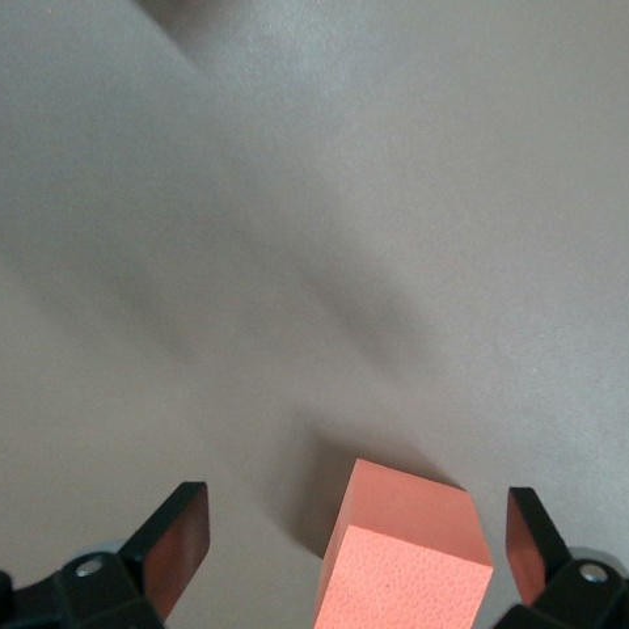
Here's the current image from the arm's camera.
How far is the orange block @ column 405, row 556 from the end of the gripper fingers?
43 mm
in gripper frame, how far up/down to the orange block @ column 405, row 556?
30 mm down
